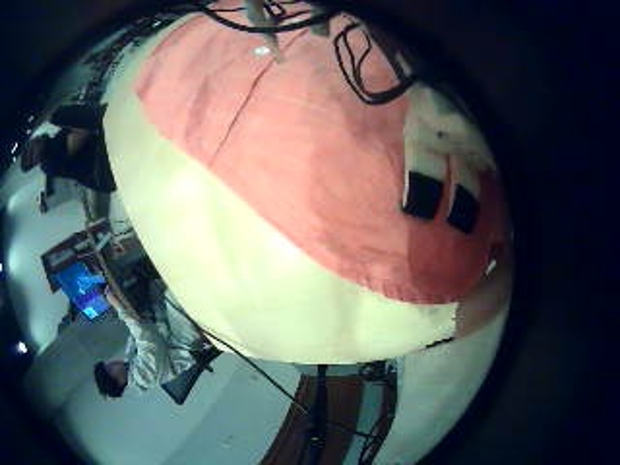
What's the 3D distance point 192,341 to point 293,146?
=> About 1.157 meters.
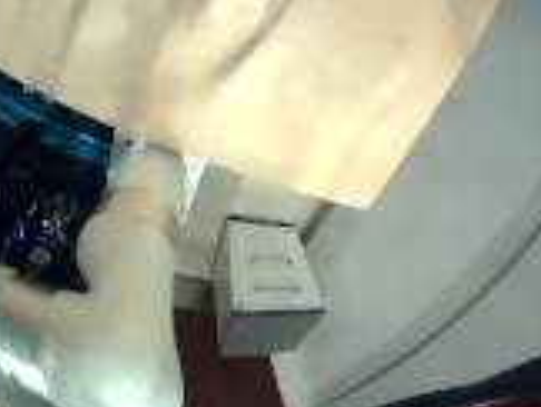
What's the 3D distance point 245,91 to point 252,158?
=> About 0.092 meters.
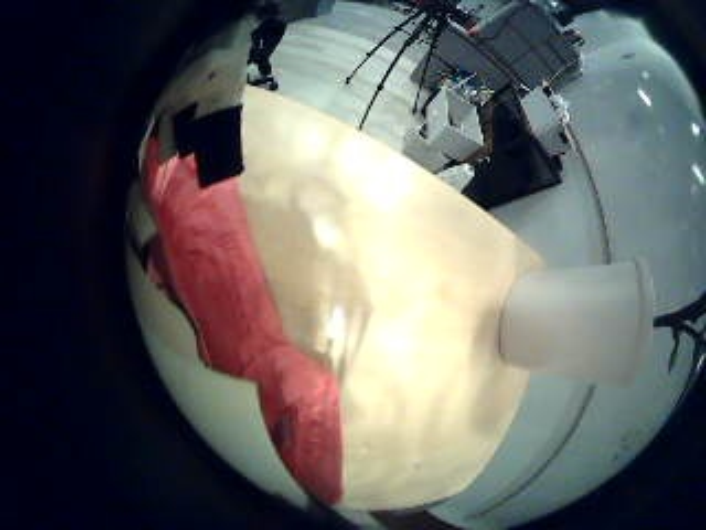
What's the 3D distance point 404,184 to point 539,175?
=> About 1.057 meters.
